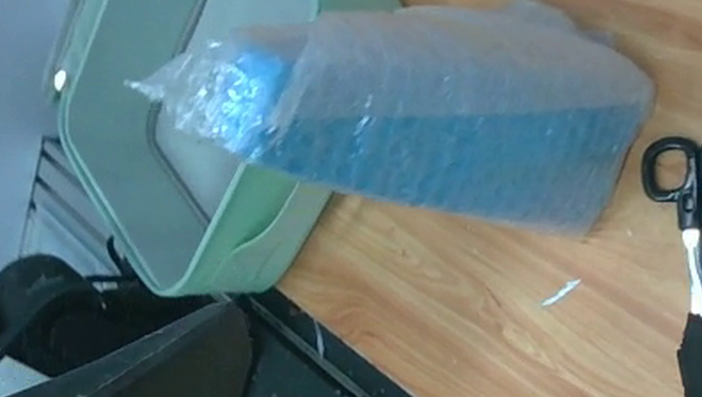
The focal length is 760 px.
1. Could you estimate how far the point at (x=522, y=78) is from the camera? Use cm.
32.5 cm
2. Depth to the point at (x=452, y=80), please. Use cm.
30.7 cm
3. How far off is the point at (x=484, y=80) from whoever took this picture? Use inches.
12.4 in
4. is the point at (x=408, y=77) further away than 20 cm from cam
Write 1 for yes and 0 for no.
1
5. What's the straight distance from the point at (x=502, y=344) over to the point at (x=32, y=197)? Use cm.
61.9 cm
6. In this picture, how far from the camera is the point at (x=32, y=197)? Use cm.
88.4 cm
